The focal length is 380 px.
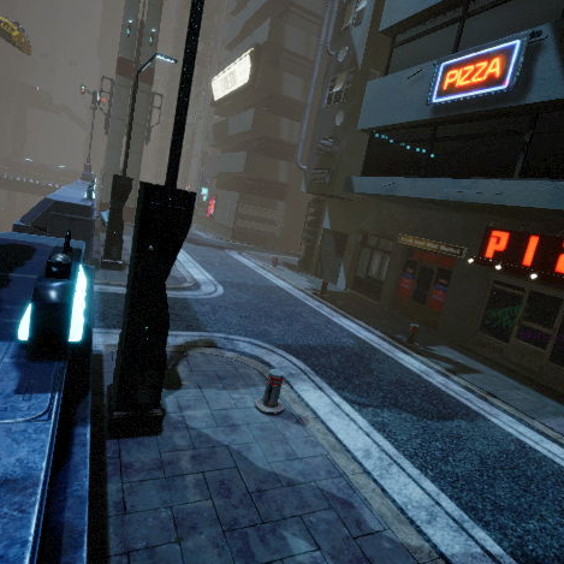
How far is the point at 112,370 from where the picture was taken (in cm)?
627

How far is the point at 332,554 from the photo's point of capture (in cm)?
365

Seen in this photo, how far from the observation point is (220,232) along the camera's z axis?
103 ft

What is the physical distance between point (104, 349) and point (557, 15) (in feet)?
35.4

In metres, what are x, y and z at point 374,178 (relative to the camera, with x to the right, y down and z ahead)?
(2.80, -3.12, 11.46)

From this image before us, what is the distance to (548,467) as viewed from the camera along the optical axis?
5.94 metres

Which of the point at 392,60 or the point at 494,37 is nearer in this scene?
the point at 494,37

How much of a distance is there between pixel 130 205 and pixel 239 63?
44.3ft

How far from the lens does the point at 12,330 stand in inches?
95.5

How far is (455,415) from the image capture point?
7.10 metres

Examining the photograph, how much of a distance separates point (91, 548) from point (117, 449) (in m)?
1.31

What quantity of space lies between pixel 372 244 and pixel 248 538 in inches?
549

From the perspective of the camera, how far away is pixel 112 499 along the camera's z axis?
382cm

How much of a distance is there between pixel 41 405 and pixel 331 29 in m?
19.4

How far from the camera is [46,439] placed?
1.54m

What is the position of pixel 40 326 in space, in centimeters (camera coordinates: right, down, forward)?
(-126, 23, 206)

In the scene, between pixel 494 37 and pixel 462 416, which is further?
pixel 494 37

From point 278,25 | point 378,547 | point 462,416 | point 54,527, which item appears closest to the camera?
point 54,527

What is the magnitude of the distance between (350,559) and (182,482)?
1864 millimetres

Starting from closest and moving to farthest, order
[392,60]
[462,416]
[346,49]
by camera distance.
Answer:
[462,416] → [392,60] → [346,49]

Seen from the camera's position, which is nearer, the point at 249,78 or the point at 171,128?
the point at 249,78

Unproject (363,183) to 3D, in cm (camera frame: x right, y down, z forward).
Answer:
(257, -308, 1191)

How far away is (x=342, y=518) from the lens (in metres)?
4.11
